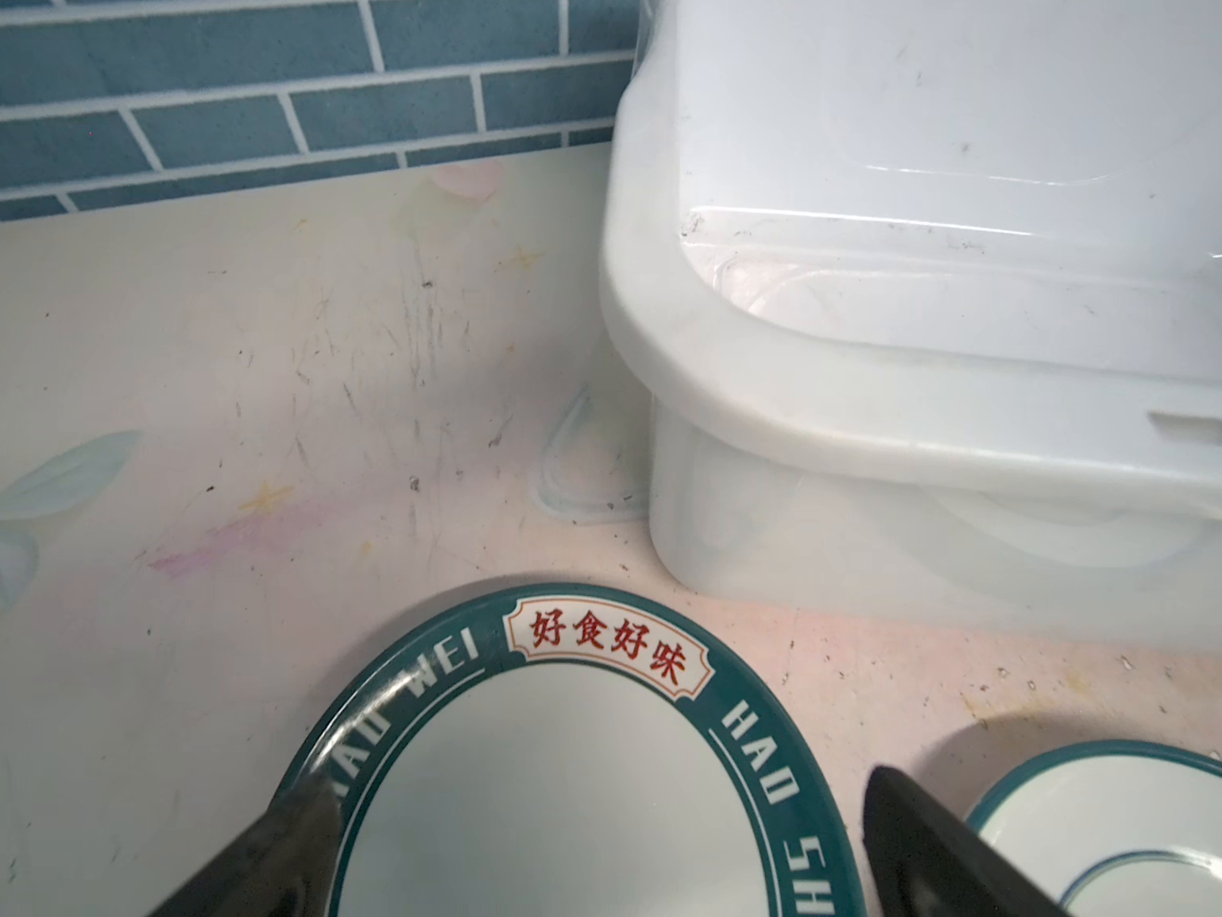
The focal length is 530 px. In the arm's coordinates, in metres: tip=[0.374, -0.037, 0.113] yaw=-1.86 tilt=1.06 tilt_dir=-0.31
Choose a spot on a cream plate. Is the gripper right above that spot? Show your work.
Cream plate: at (562, 760)
Spot straight below the gripper: (580, 829)
Offset right in the picture ≈ -0.007 m
Offset up in the picture ≈ 0.019 m
Picture right, in the arm's axes = (cos(yaw), sin(yaw)) = (cos(-1.86), sin(-1.86)) = (-0.285, -0.958)
Picture up, in the arm's axes = (-sin(yaw), cos(yaw)) = (0.958, -0.285)
Move = offset right * picture right + offset up * picture up = -0.007 * (-0.285, -0.958) + 0.019 * (0.958, -0.285) = (0.020, 0.001) m
Goal = tip + move = (0.374, -0.037) + (0.020, 0.001) = (0.394, -0.036) m
Length of the move = sqrt(0.020^2 + 0.001^2) = 0.02002 m
Lined up (within 0.02 m)? 0.02002 >= 0.02, so no
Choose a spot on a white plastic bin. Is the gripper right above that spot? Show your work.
White plastic bin: at (991, 246)
Spot straight below the gripper: (580, 829)
Offset right in the picture ≈ 0.262 m
Offset up in the picture ≈ 0.295 m
Picture right, in the arm's axes = (cos(yaw), sin(yaw)) = (cos(-1.86), sin(-1.86)) = (-0.285, -0.958)
Picture up, in the arm's axes = (-sin(yaw), cos(yaw)) = (0.958, -0.285)
Move = offset right * picture right + offset up * picture up = 0.262 * (-0.285, -0.958) + 0.295 * (0.958, -0.285) = (0.208, -0.335) m
Goal = tip + move = (0.374, -0.037) + (0.208, -0.335) = (0.582, -0.372) m
Length of the move = sqrt(0.208^2 + (-0.335)^2) = 0.394 m
Lined up (within 0.02 m)? 0.394 >= 0.02, so no
